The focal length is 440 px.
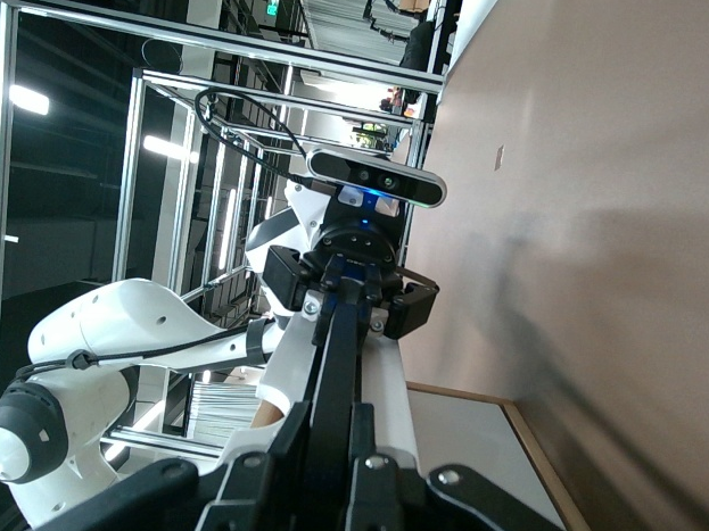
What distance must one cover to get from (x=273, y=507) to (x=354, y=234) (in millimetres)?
222

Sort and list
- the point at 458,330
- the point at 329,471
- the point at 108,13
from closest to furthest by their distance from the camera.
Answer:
the point at 329,471, the point at 458,330, the point at 108,13

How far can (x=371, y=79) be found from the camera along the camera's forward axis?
3.869 feet

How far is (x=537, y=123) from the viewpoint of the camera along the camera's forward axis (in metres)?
0.445

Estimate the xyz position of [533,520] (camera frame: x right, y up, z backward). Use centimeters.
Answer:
(3.9, -5.6, -9.4)

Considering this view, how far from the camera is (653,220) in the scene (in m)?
0.243

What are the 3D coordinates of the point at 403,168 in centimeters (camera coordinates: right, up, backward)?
(3.5, 6.9, -31.4)

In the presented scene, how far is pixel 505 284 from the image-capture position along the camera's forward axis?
450 millimetres

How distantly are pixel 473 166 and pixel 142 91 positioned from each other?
181.7cm

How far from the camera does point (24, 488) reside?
0.477 meters

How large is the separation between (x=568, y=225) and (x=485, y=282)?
185mm

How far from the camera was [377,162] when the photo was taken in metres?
0.315

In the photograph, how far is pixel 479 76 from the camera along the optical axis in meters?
0.748

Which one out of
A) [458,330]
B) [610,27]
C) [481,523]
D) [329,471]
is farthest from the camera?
[458,330]

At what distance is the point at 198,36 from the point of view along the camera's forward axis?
1.156 metres

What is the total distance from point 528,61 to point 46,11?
1.262 meters

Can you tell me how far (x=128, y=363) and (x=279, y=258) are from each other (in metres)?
0.297

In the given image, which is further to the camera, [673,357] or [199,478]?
[673,357]

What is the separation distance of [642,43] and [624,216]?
0.120m

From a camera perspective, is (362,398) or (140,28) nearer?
(362,398)

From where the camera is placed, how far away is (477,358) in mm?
496

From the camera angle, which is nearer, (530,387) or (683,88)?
(683,88)

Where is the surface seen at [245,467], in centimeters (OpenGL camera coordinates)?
(-2.9, -5.4, -11.7)
